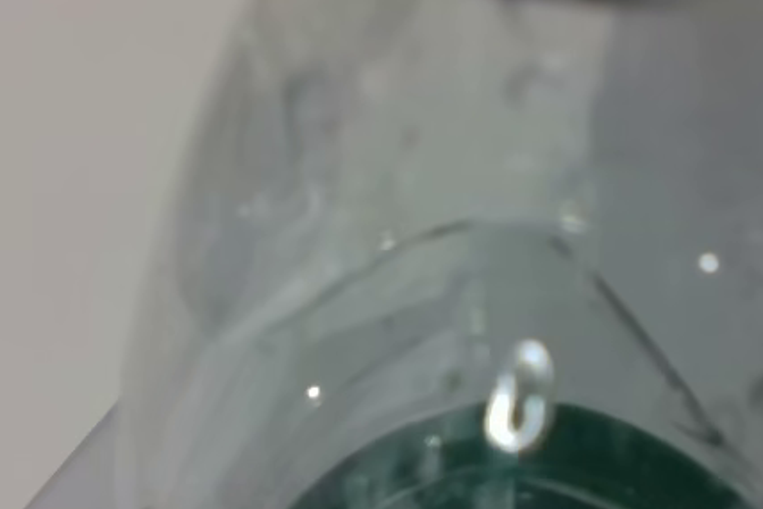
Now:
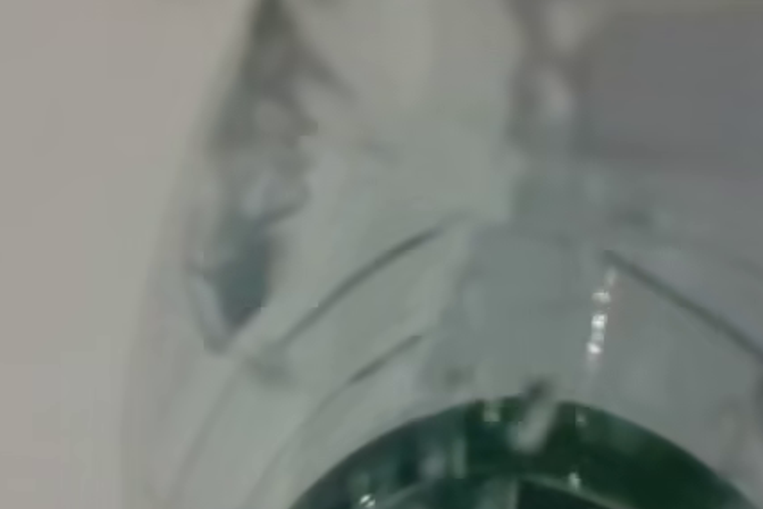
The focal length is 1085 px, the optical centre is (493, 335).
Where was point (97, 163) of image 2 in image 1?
out of view
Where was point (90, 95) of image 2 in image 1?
out of view
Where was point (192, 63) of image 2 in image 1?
out of view
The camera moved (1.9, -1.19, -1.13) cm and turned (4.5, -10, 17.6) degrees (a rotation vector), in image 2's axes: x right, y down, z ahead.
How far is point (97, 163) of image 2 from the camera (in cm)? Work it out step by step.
Same point in image 1: out of view, so can't triangulate
Estimated depth: about 21.3 cm
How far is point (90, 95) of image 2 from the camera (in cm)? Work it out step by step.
Same point in image 1: out of view, so can't triangulate
Estimated depth: about 20.3 cm
